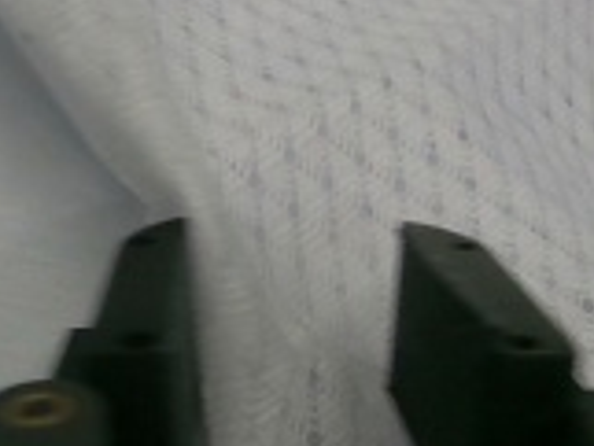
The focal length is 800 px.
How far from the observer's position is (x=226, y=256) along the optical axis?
10.3 centimetres

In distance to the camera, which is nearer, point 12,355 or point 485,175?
point 12,355

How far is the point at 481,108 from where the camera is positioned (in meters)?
0.149

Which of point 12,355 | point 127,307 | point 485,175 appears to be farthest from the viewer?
point 485,175

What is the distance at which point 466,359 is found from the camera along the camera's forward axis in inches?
3.18

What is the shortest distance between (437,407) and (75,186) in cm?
5.5

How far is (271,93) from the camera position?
0.133 m

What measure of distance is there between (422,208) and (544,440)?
5.4 centimetres

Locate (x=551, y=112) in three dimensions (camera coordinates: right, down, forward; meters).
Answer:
(0.047, -0.020, 0.155)

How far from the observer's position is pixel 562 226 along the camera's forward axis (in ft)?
0.479

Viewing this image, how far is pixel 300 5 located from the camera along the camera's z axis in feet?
0.464

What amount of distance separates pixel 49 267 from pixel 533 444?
6.6cm

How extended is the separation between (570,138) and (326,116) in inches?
1.97

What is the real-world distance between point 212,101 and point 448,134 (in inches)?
1.77

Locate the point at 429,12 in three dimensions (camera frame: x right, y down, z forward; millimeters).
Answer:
(24, -38, 152)

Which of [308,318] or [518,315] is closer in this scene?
[518,315]

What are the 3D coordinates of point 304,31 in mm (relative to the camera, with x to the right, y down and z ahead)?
(1, -32, 140)

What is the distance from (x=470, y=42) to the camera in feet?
0.502

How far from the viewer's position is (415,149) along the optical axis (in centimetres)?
13.6

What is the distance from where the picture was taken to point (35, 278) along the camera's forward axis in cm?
10.6

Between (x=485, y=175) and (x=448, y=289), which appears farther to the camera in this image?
(x=485, y=175)

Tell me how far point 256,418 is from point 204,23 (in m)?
0.068

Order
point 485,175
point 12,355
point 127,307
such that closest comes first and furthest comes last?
point 127,307, point 12,355, point 485,175
